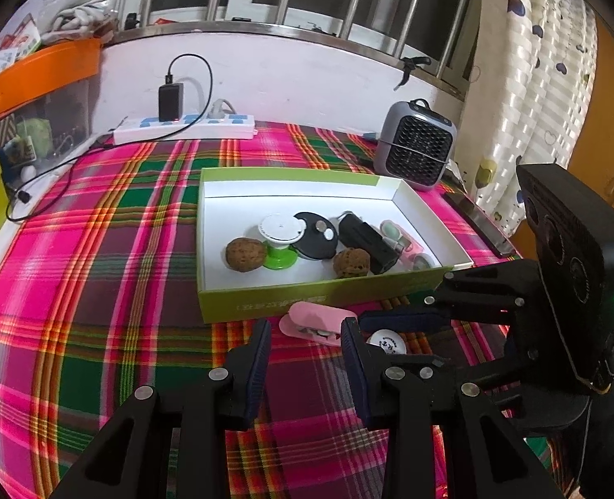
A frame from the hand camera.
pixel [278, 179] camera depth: 25.5 centimeters.
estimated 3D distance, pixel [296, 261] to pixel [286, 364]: 8.5 centimeters.
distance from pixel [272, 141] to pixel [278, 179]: 19.2 centimeters.
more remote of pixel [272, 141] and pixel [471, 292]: Pixel [272, 141].
